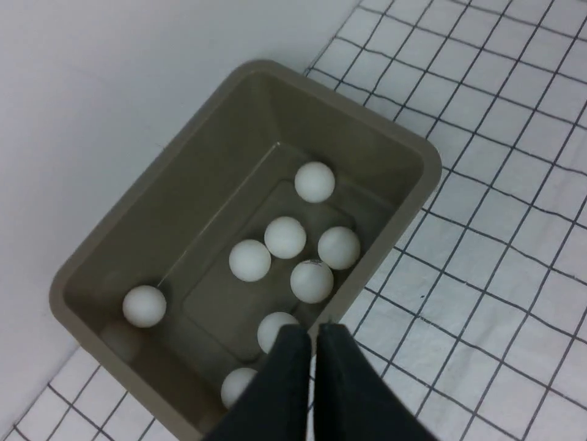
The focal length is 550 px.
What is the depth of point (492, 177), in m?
0.520
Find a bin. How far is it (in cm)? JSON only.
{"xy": [90, 257], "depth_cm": 47.2}
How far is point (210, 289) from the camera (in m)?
0.540
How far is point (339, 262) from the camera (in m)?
0.489
